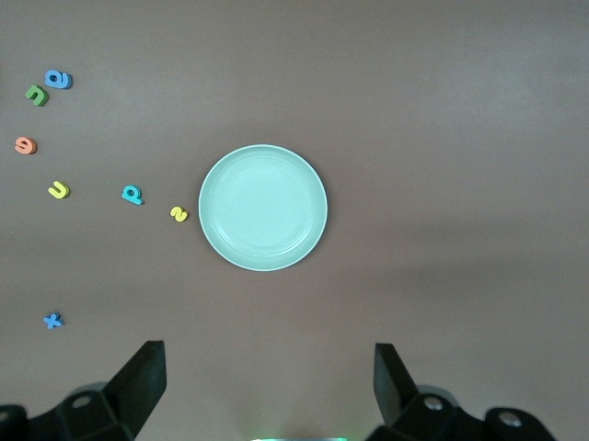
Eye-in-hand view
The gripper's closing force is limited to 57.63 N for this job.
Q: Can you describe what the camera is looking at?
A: A round, pale turquoise plate sits on a plain grey-brown surface, with several small colourful letter-like pieces scattered to its left. Two black gripper fingers reach in from the bottom corners. A sliver of something pale turquoise shows at the bottom edge between them.
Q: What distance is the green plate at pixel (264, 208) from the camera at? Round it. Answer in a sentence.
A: The green plate at pixel (264, 208) is at a depth of 0.57 metres.
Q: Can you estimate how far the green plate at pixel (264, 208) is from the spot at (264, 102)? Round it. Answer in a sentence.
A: The distance of the spot at (264, 102) from the green plate at pixel (264, 208) is about 0.16 metres.
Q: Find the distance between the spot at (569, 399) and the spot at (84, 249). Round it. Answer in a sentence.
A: The distance from the spot at (569, 399) to the spot at (84, 249) is 0.90 metres.
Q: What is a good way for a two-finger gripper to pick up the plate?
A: Pinch its rim and keep it level.
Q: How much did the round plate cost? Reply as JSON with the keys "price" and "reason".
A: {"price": null, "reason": "The price can't be told from a photo."}
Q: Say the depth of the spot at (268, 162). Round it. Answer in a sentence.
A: From the lens, the spot at (268, 162) is about 0.55 metres away.
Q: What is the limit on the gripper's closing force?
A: 57.63 N
